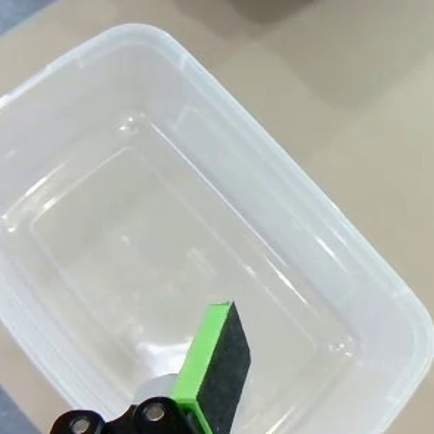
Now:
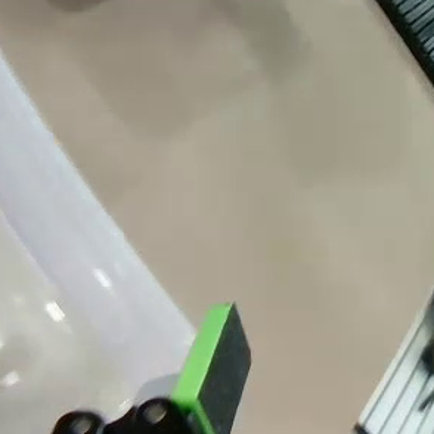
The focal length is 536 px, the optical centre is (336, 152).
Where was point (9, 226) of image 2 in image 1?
[241, 218]
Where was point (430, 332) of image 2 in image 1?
out of view
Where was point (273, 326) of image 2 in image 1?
out of view
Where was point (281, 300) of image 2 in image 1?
out of view
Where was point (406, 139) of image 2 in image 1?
out of view
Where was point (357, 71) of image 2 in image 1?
out of view
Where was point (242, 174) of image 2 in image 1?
out of view
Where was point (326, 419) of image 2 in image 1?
out of view
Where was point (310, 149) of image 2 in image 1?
out of view
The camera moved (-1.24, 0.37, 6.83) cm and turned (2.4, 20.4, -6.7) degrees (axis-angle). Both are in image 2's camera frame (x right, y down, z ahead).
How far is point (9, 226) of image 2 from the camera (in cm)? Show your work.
In image 1: (241, 218)
Lens distortion: too large to triangulate
Estimated depth ≈ 31.6 cm
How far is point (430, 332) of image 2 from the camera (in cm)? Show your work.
In image 1: out of view, so can't triangulate
Estimated depth ≈ 77.9 cm
